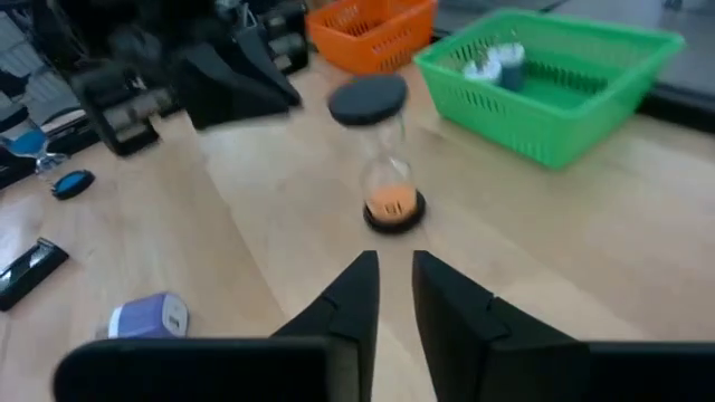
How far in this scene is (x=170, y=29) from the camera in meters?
0.231

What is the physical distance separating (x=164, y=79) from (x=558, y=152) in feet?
0.868

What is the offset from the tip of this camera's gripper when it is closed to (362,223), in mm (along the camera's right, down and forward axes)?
(-8, -3, 168)

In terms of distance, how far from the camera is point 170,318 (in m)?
0.234

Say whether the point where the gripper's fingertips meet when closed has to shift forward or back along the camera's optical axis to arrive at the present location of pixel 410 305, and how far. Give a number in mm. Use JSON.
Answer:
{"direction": "forward", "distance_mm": 110}

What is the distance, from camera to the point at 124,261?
0.319m

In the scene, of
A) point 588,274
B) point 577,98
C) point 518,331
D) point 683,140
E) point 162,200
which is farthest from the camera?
point 162,200

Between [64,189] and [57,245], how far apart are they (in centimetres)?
9.1

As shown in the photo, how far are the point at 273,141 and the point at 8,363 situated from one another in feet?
0.935

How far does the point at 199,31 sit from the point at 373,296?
0.786 feet

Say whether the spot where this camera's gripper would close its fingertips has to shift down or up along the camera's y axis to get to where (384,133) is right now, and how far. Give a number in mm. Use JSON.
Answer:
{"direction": "up", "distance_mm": 60}

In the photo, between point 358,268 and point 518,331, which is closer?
point 518,331

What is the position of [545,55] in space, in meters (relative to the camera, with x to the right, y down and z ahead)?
(0.169, -0.135, 0.324)

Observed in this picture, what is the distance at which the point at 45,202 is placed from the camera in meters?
0.436

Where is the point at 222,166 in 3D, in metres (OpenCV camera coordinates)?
(-0.146, -0.040, 0.388)

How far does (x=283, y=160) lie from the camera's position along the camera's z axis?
369 mm

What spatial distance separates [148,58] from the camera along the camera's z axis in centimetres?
21.8

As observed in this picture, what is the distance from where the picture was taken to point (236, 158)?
39.5 centimetres

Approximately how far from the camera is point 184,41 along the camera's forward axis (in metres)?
0.232

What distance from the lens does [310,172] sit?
34.1 cm

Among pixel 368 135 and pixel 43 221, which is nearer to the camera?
pixel 368 135

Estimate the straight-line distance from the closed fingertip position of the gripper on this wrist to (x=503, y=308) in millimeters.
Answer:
44

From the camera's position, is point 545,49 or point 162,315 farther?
point 545,49

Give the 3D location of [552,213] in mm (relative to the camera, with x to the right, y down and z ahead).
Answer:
(129, 7, 239)

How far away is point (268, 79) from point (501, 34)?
23.3 cm

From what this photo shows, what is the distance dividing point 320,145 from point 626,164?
258 mm

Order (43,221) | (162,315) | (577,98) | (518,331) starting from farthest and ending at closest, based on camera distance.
(43,221) > (577,98) > (162,315) > (518,331)
